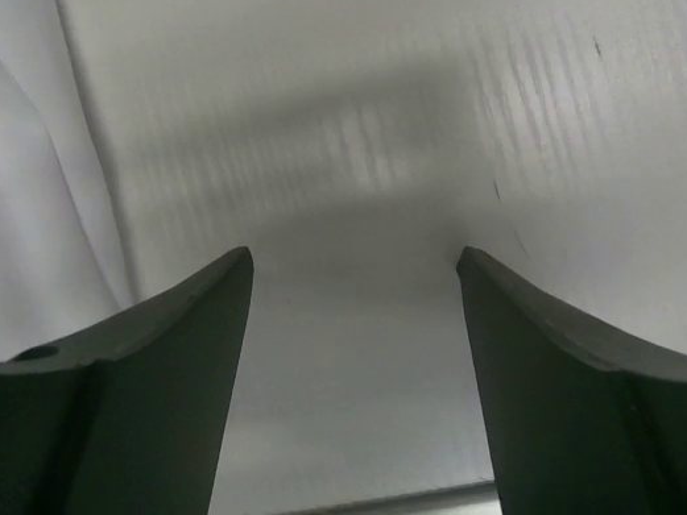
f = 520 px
the white t-shirt @ (0, 212) fingertip range ... 131 mm
